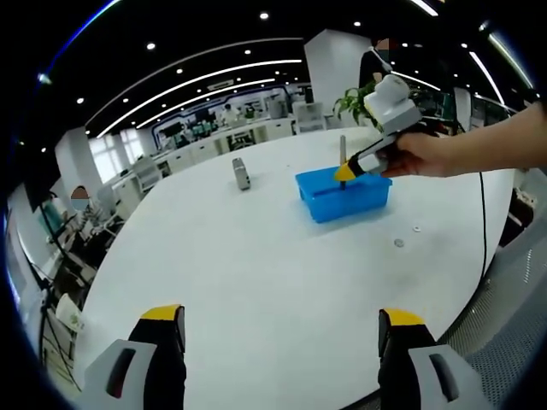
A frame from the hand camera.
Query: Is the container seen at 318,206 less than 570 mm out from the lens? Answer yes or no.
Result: yes
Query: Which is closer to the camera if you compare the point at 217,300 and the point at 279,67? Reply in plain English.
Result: In the depth comparison of the point at 217,300 and the point at 279,67, the closer one is the point at 217,300.
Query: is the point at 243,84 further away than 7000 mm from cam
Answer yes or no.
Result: no
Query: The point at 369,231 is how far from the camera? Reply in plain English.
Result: The camera sees the point at 369,231 at a depth of 272 mm.
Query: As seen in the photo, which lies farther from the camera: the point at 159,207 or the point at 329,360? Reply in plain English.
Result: Of the pair the point at 159,207 and the point at 329,360, the one farther out is the point at 159,207.
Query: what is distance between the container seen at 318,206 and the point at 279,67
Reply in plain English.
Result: Going straight from the container seen at 318,206 to the point at 279,67 covers 5781 mm.
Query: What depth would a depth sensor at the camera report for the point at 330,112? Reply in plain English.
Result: Relative to the camera, the point at 330,112 sits at a depth of 2863 mm.
